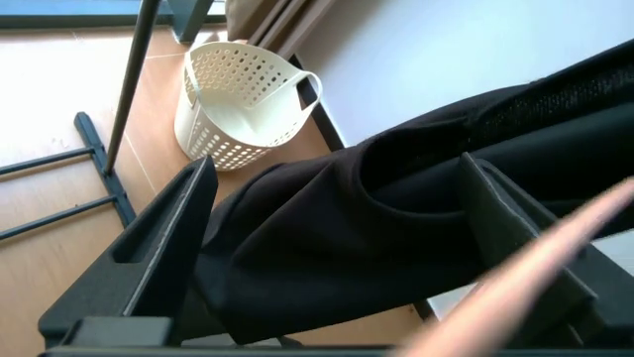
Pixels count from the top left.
The spot at pixel (136,116) or the spot at pixel (258,41): which one is farther away from the camera?
Answer: the spot at pixel (258,41)
how far away is the spot at pixel (326,49) from the camera in this shot
Answer: 1.41 m
Estimate the distance that separates the spot at pixel (69,112) and the spot at pixel (219,111).
Answer: 0.48 m
In the actual world, the spot at pixel (260,123) is how far from the spot at pixel (136,116)?
Answer: 0.44 m
Which is further into the scene, the spot at pixel (260,123) or the spot at pixel (69,112)?
Answer: the spot at pixel (260,123)
the depth at the spot at pixel (29,62)?
Answer: 1.00 m
In this picture, how far from the camera is the spot at pixel (219,111)?
Answer: 1.28 m
